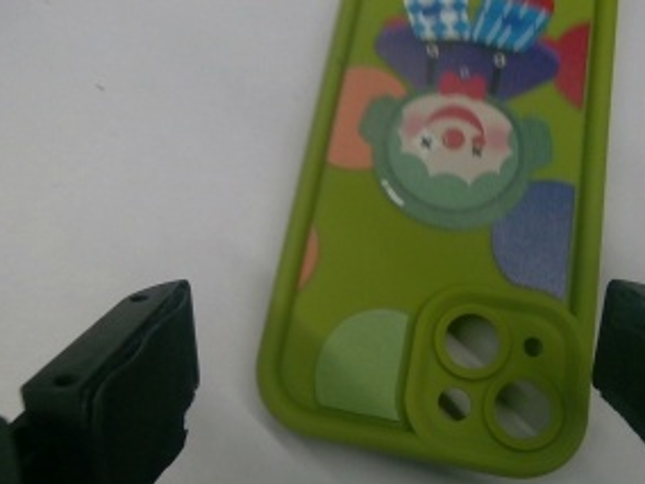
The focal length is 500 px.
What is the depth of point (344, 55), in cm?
14.2
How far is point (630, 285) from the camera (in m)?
0.086
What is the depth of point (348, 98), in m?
0.138
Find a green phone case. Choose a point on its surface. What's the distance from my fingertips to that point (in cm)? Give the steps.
Where the fingertips would meet: at (390, 301), depth ≈ 11.2 cm
Green phone case: at (444, 242), depth ≈ 12.5 cm
Forward = object depth - fingertip depth = 12.5 - 11.2 = 1.3 cm
Right of the fingertips ≈ 1.5 cm
Down from the fingertips ≈ -1.4 cm
Distance = √(forward² + right² + down²) = √(1.3² + 1.5² + (-1.4)²) = 2.4 cm
